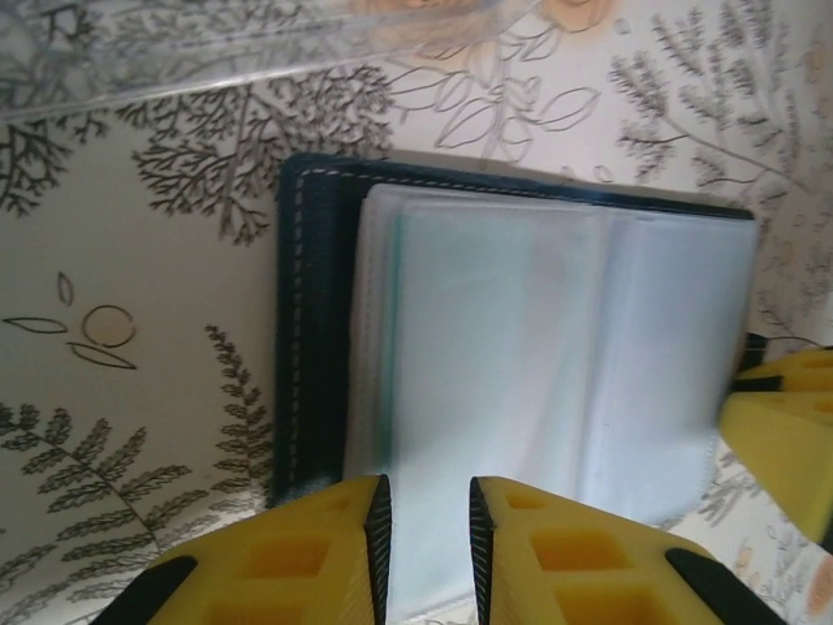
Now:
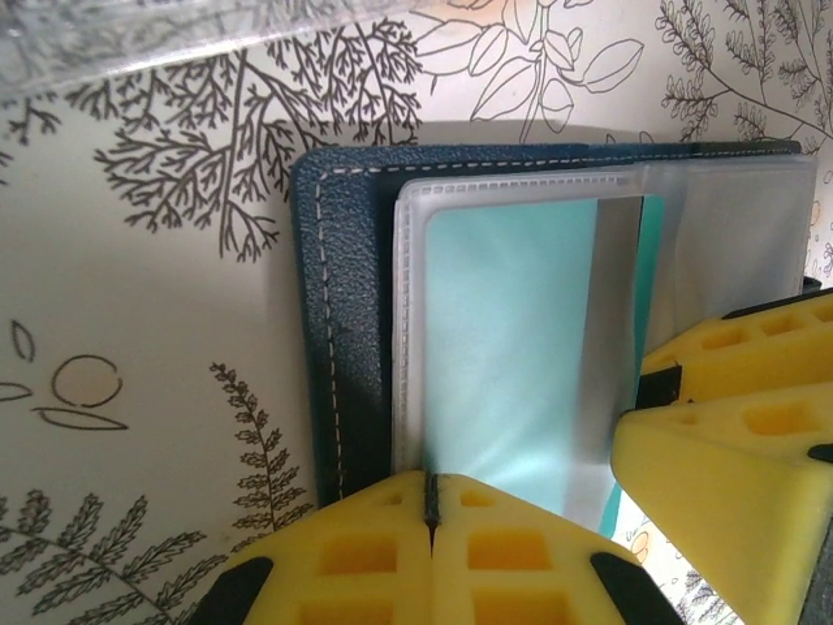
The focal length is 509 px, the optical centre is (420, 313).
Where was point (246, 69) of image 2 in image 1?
[251, 98]
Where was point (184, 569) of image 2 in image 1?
[170, 497]
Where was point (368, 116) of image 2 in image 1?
[347, 139]
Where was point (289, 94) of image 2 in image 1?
[283, 118]
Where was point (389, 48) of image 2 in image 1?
[367, 87]
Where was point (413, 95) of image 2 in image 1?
[386, 124]
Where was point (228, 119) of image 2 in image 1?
[234, 134]
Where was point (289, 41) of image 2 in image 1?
[286, 78]
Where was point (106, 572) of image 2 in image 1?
[107, 487]
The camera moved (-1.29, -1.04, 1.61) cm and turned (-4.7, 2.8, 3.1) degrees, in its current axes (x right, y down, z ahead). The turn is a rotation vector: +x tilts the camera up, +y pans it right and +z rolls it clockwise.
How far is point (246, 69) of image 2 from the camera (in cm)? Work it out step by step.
Same point in image 1: (251, 98)
Lens distortion: small
Without the rotation = (251, 98) rotated by (4.7, -2.8, -3.1) degrees = (202, 53)
Disparity in x = 202 - 246 = -44 px
Pixels from centre = 202 - 420 = -218 px
Depth = (focal length * move right - pixels from centre * move ahead) / disparity = (509 * (-1.29) - (-218) * 1.61) / (-44) = (-656.61 - (-350.98)) / (-44) = -305.63 / (-44) = 6.9 cm
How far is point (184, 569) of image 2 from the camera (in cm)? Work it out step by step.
Same point in image 1: (170, 497)
Lens distortion: small
Without the rotation = (170, 497) rotated by (4.7, -2.8, -3.1) degrees = (155, 469)
Disparity in y = 469 - 569 = -100 px
Pixels from centre = 469 - 313 = 156 px
Depth = (focal length * move down - pixels from centre * move ahead) / disparity = (509 * (-1.04) - 156 * 1.61) / (-100) = (-529.36 - 251.16) / (-100) = -780.52 / (-100) = 7.8 cm
